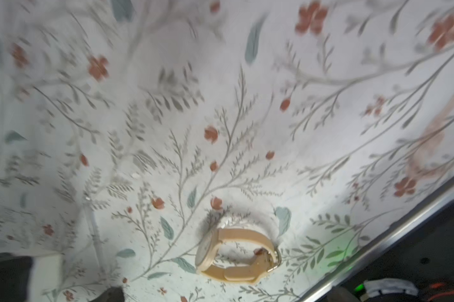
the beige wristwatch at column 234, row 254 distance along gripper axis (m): 0.09
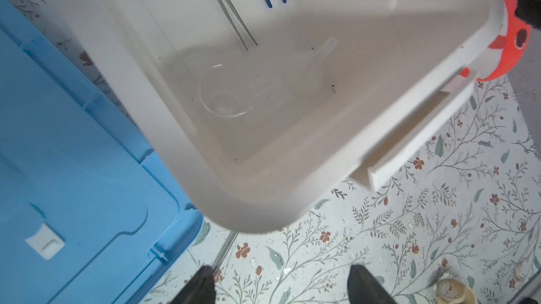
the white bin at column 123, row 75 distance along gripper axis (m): 0.03
